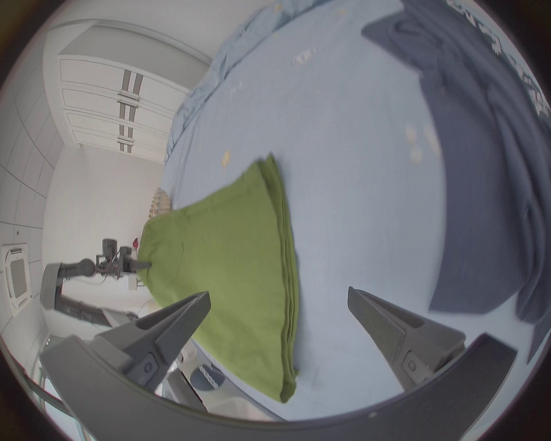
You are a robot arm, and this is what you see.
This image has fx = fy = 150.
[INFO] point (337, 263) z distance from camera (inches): 4.6
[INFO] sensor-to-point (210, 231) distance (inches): 9.6
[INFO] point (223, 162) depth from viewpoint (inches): 10.9
